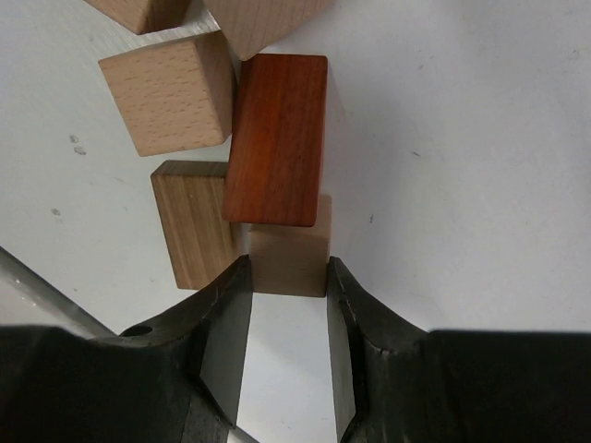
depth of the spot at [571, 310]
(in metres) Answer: 0.174 m
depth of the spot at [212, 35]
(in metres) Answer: 0.110 m
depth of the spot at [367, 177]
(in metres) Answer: 0.146 m
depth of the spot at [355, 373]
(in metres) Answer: 0.064 m
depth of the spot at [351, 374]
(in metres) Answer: 0.069 m
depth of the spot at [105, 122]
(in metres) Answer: 0.143 m
